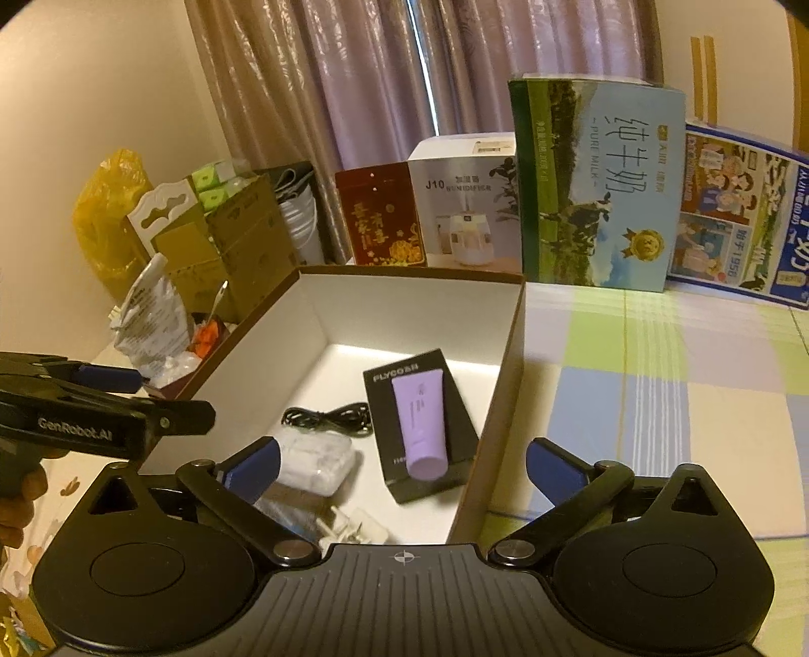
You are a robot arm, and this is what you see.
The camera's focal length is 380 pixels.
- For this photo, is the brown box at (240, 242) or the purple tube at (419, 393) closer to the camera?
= purple tube
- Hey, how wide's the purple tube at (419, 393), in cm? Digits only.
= 3
